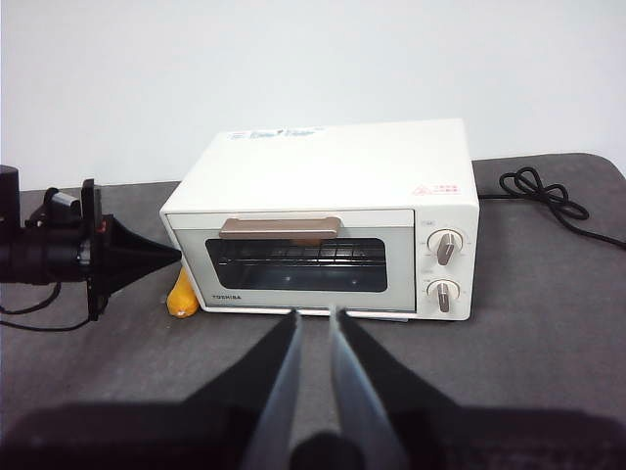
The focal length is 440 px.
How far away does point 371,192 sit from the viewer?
49.0cm

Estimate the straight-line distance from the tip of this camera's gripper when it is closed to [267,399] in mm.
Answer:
53

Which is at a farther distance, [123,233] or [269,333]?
[123,233]

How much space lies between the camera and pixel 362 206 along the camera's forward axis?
0.47m

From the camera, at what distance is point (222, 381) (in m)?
0.09

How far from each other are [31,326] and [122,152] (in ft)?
1.43

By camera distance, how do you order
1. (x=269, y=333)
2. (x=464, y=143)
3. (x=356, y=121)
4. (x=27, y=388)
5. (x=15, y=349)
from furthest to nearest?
1. (x=356, y=121)
2. (x=15, y=349)
3. (x=27, y=388)
4. (x=464, y=143)
5. (x=269, y=333)

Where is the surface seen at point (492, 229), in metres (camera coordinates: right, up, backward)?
(0.284, 0.006, -0.730)

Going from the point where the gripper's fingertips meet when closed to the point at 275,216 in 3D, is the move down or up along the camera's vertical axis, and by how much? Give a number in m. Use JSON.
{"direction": "up", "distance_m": 0.045}

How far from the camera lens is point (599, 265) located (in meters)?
0.64

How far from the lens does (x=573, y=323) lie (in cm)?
56.7

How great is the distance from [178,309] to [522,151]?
714 millimetres

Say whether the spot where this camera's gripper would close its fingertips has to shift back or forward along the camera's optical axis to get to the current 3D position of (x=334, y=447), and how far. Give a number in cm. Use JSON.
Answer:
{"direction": "back", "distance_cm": 3.2}

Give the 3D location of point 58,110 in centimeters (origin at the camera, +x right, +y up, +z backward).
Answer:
(-54.5, 25.6, -91.9)

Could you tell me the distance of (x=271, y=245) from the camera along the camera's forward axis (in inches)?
21.03

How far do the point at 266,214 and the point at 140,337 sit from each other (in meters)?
0.29

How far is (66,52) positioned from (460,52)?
2.402ft

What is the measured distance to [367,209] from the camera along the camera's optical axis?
0.47 m

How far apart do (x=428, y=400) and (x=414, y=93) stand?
81.7cm

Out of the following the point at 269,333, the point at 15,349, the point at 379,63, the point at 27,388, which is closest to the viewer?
the point at 269,333

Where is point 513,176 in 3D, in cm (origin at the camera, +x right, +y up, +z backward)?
(33.1, 9.8, -76.3)

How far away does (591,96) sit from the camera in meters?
0.81

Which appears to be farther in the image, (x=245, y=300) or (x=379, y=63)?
(x=379, y=63)

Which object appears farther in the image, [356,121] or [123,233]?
[356,121]

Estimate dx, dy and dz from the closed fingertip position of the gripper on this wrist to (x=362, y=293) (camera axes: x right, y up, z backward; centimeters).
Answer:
(5.3, -5.0, -42.6)

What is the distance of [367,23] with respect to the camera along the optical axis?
75.9 cm

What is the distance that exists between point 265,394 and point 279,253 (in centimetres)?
46.0
